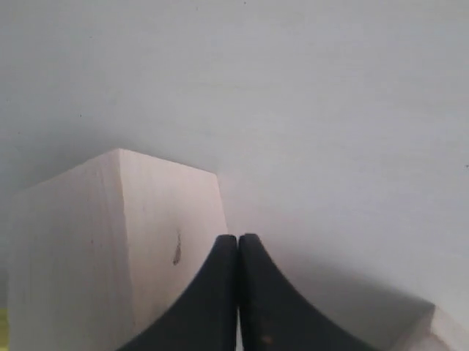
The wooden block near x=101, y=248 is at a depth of 15 centimeters.
